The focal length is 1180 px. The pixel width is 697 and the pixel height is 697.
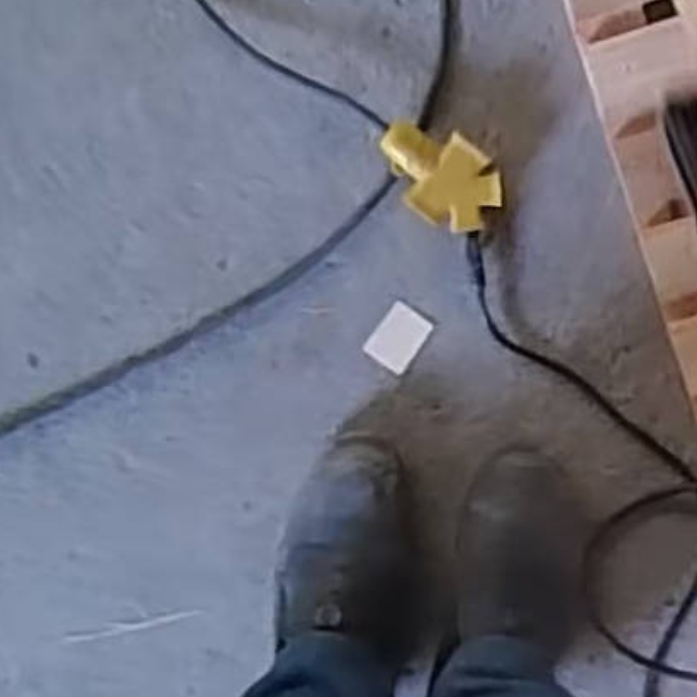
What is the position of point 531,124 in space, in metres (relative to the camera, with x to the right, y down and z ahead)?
(0.151, -0.184, 0.951)

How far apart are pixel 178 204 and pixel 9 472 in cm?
28.2

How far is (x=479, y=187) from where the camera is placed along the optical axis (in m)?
0.93

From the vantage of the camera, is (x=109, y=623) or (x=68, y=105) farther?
(x=109, y=623)

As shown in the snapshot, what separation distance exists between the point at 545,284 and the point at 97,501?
1.430 feet

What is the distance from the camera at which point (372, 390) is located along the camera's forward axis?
1.02 m

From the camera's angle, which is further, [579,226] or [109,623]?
[109,623]

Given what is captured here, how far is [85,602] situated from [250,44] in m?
0.51

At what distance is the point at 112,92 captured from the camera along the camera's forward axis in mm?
994

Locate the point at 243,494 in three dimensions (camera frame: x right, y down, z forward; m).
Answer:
(-0.090, 0.123, 1.067)

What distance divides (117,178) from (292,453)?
27.9 cm

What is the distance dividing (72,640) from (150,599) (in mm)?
80

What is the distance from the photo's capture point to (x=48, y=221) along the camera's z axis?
102.2cm

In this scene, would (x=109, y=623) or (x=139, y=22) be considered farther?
(x=109, y=623)

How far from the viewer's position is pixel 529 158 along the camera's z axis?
0.96m

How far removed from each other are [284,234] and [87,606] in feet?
1.23

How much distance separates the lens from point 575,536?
1018 millimetres

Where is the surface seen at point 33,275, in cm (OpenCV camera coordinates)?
(-26.7, -6.5, 103.1)

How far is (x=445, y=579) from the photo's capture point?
3.420ft

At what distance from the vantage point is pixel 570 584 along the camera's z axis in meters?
1.02

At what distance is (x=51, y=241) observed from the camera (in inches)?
40.32
